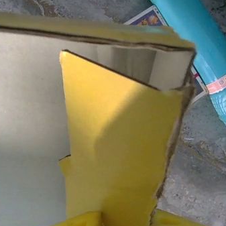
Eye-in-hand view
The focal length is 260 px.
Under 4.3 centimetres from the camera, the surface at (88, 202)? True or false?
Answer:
False
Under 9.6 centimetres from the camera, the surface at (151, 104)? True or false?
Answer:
True
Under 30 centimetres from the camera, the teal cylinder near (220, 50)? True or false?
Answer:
True
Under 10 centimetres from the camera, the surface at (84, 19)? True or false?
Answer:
False
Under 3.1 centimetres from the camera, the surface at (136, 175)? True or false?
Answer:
False
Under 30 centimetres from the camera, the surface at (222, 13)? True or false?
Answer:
True
